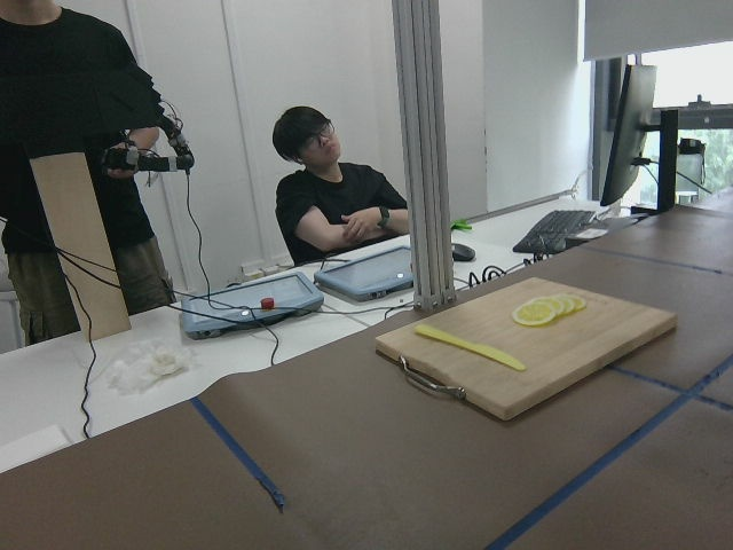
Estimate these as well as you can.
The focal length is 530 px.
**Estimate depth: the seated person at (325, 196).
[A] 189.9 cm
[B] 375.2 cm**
A

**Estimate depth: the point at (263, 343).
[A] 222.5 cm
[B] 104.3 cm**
B

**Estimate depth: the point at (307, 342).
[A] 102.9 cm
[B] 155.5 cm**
A

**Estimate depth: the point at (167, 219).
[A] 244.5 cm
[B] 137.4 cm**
A

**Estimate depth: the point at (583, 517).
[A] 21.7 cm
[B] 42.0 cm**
B

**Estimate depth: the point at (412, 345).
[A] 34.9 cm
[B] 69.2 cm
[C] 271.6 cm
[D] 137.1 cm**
B

